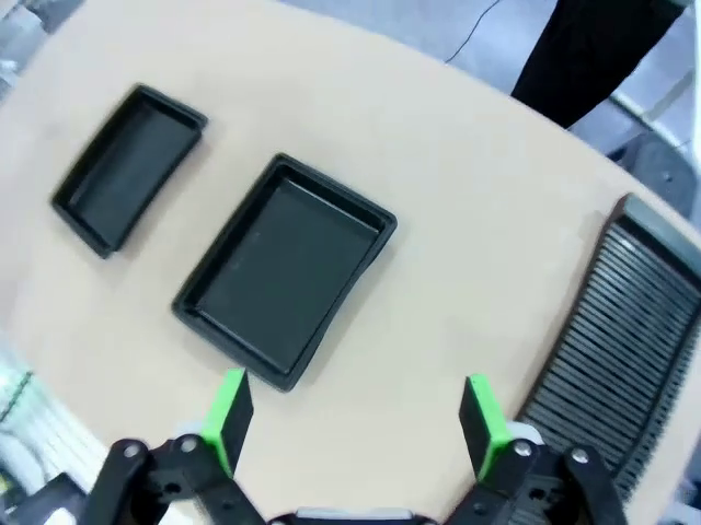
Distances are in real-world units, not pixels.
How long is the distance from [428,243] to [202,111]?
1.004 ft

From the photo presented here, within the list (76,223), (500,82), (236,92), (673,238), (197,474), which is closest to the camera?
(197,474)

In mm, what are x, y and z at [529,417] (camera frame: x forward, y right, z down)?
(320, 166, 134)

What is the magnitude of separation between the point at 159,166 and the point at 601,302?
503 mm

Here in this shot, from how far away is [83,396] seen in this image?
358mm

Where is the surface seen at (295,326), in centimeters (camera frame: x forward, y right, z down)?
(36.5, -5.2, 5.0)

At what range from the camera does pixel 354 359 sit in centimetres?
35.9

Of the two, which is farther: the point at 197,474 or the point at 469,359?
the point at 469,359

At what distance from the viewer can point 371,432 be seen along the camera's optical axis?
1.132ft

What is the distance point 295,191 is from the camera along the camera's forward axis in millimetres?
391

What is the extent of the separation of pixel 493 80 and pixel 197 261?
154.4 cm

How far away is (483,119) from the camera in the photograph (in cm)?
40.4

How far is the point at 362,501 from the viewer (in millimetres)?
331

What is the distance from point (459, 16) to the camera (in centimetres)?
150.9

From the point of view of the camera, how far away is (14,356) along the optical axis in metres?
0.500

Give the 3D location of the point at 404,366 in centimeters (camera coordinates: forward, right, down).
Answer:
(35.6, 5.1, 8.8)

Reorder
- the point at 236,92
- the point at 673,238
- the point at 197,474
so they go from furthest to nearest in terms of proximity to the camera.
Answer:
the point at 236,92, the point at 673,238, the point at 197,474

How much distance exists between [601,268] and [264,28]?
501mm

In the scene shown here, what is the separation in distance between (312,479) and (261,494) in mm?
56

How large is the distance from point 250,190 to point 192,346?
6.48 inches

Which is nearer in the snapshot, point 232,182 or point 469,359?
point 469,359

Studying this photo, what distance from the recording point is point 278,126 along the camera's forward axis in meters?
0.410

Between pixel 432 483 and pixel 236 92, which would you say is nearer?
pixel 432 483
